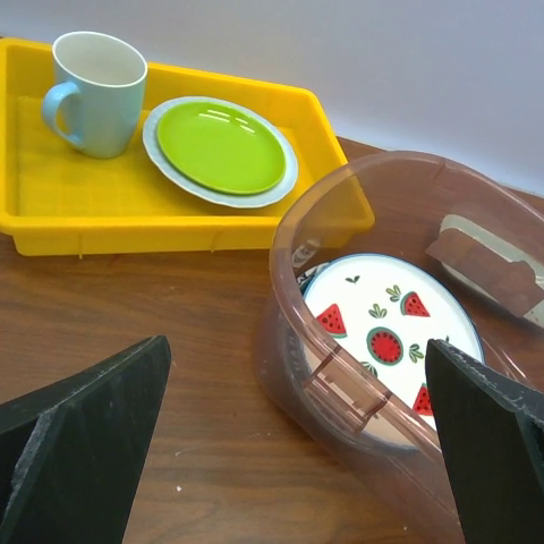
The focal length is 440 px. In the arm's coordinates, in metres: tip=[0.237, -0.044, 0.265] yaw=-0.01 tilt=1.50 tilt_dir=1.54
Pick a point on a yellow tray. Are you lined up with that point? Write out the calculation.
Yellow tray: at (65, 203)
Spot straight below the gripper: (180, 495)
Error right in the image ≈ -0.160 m
Error up in the image ≈ 0.248 m
Image right, in the arm's axes = (cos(yaw), sin(yaw)) = (cos(-0.01), sin(-0.01)) = (1.000, -0.010)
Image up, in the arm's axes = (-sin(yaw), cos(yaw)) = (0.010, 1.000)
Move = error right × image right + error up × image up = -0.160 × (1.000, -0.010) + 0.248 × (0.010, 1.000) = (-0.158, 0.250) m
New position = tip + move = (0.237, -0.044) + (-0.158, 0.250) = (0.079, 0.206) m
Distance to move = √((-0.158)² + 0.250²) = 0.296 m
Lined up (within 0.02 m)? 0.296 ≥ 0.02, so no
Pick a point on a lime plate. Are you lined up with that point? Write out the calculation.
Lime plate: at (220, 144)
Spot straight below the gripper: (180, 495)
Error right in the image ≈ -0.029 m (as if seen from straight overhead; perspective puts the point's pixel right of the landing spot)
Error up in the image ≈ 0.368 m
Image right, in the arm's axes = (cos(yaw), sin(yaw)) = (cos(-0.01), sin(-0.01)) = (1.000, -0.010)
Image up, in the arm's axes = (-sin(yaw), cos(yaw)) = (0.010, 1.000)
Move = error right × image right + error up × image up = -0.029 × (1.000, -0.010) + 0.368 × (0.010, 1.000) = (-0.025, 0.368) m
New position = tip + move = (0.237, -0.044) + (-0.025, 0.368) = (0.212, 0.324) m
Distance to move = √((-0.025)² + 0.368²) = 0.369 m
Lined up (within 0.02 m)? 0.369 ≥ 0.02, so no
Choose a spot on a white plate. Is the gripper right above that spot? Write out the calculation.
White plate: at (236, 201)
Spot straight below the gripper: (180, 495)
Error right in the image ≈ 0.000 m
Error up in the image ≈ 0.283 m
Image right, in the arm's axes = (cos(yaw), sin(yaw)) = (cos(-0.01), sin(-0.01)) = (1.000, -0.010)
Image up, in the arm's axes = (-sin(yaw), cos(yaw)) = (0.010, 1.000)
Move = error right × image right + error up × image up = 0.000 × (1.000, -0.010) + 0.283 × (0.010, 1.000) = (0.003, 0.283) m
New position = tip + move = (0.237, -0.044) + (0.003, 0.283) = (0.240, 0.239) m
Distance to move = √(0.003² + 0.283²) = 0.283 m
Lined up (within 0.02 m)? 0.283 ≥ 0.02, so no
